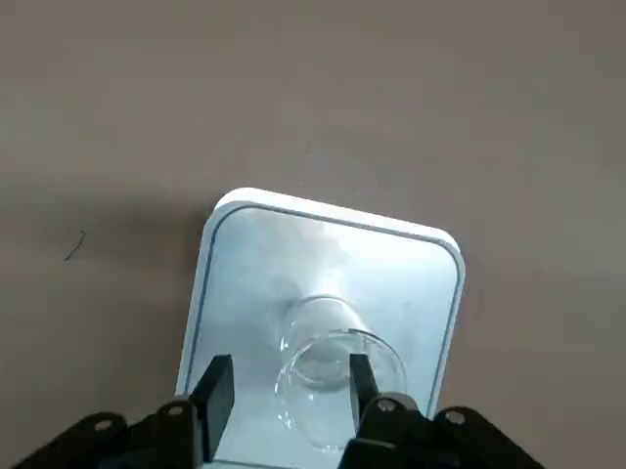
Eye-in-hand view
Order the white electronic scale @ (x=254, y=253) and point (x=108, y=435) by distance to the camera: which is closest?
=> It's point (x=108, y=435).
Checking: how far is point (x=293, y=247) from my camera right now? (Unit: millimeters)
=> Maybe 200 mm.
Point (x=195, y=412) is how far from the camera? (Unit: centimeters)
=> Roughly 10.7 cm from the viewpoint.
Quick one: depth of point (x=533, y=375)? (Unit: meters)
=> 0.253 m or so.
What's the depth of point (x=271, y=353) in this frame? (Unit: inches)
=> About 8.0 in.
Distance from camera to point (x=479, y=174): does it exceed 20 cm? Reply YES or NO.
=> YES
